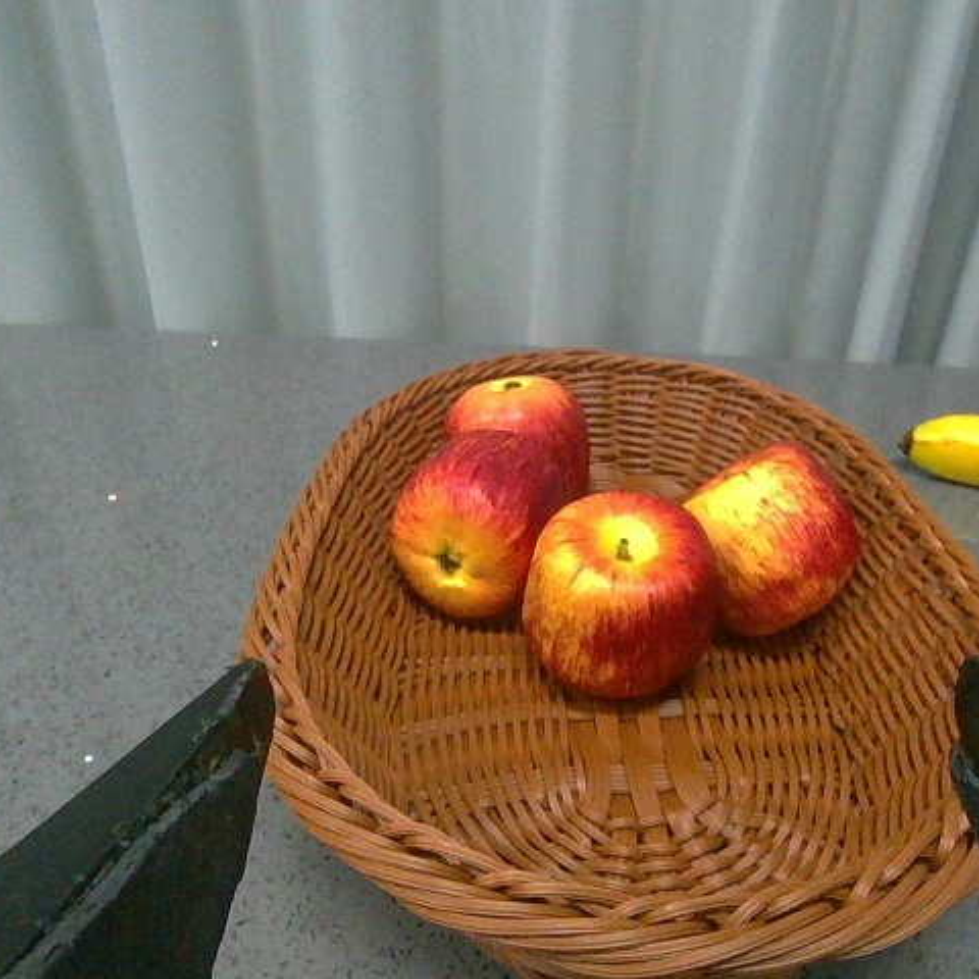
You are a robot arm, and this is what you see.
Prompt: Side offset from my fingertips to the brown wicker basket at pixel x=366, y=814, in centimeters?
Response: Roughly 4.5 centimeters left for the brown wicker basket at pixel x=366, y=814.

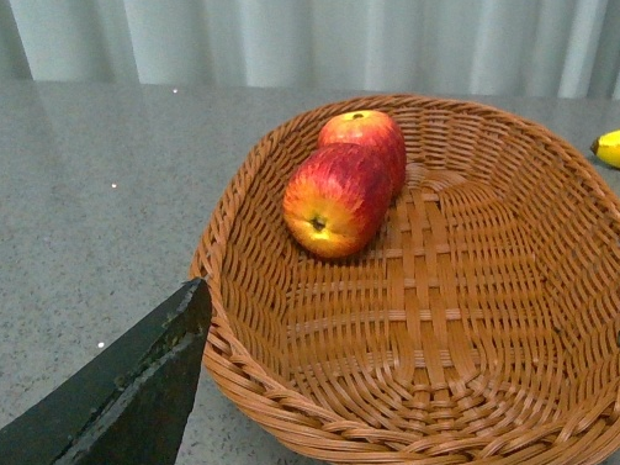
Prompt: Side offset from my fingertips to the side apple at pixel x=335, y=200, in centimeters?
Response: Roughly 2.6 centimeters left for the side apple at pixel x=335, y=200.

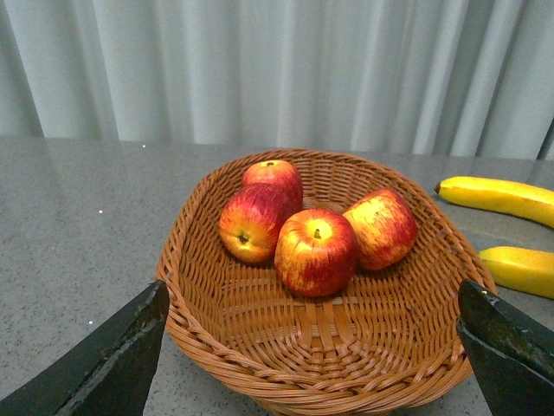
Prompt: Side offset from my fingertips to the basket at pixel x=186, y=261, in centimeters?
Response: Roughly 7.7 centimeters left for the basket at pixel x=186, y=261.

